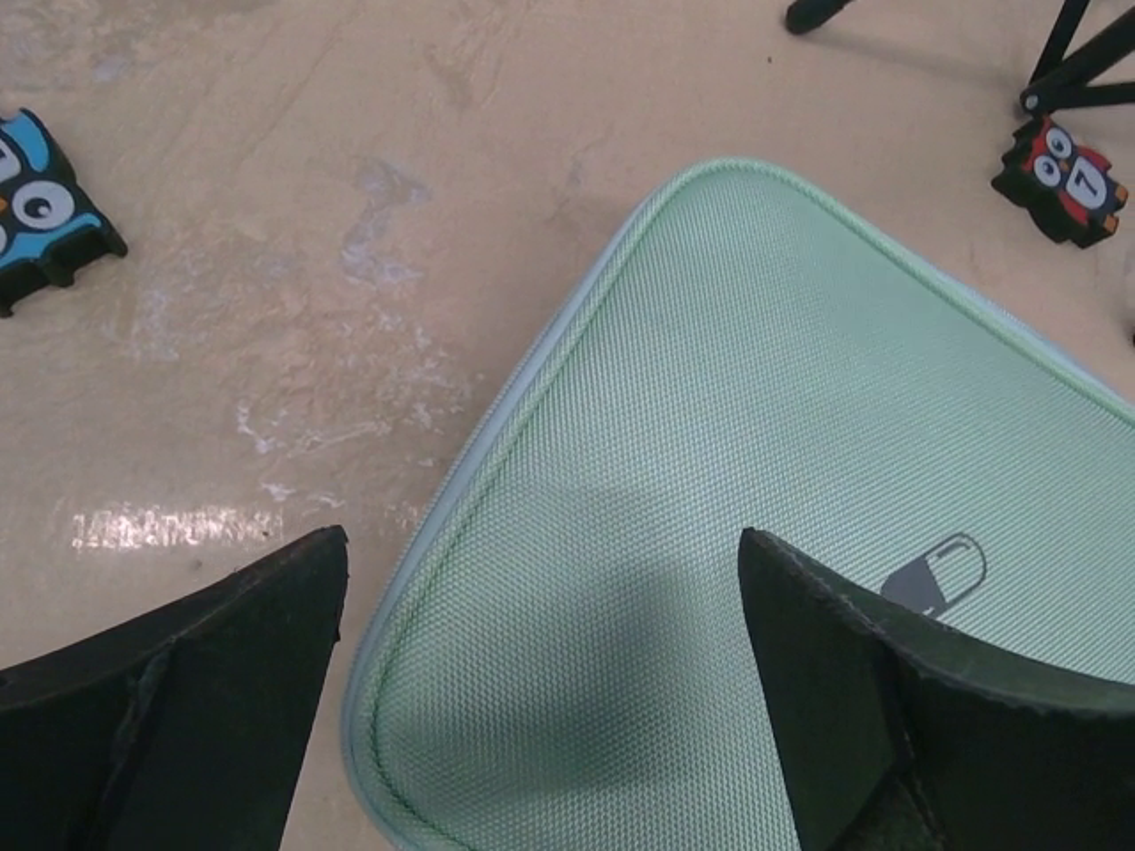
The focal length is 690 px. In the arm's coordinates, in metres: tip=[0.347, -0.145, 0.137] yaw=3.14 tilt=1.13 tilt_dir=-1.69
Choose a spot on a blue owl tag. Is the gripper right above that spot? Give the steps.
Blue owl tag: at (54, 231)
Spot straight below the gripper: (521, 555)
Error right in the image ≈ -0.149 m
Error up in the image ≈ 0.111 m
Image right, in the arm's axes = (cos(yaw), sin(yaw)) = (cos(3.14), sin(3.14)) = (-1.000, 0.002)
Image up, in the arm's axes = (-sin(yaw), cos(yaw)) = (-0.002, -1.000)
Move = error right × image right + error up × image up = -0.149 × (-1.000, 0.002) + 0.111 × (-0.002, -1.000) = (0.149, -0.111) m
Target = tip + move = (0.347, -0.145) + (0.149, -0.111) = (0.496, -0.256) m
Length of the move = √(0.149² + (-0.111)²) = 0.186 m
Lined up (within 0.02 m)? 0.186 ≥ 0.02, so no
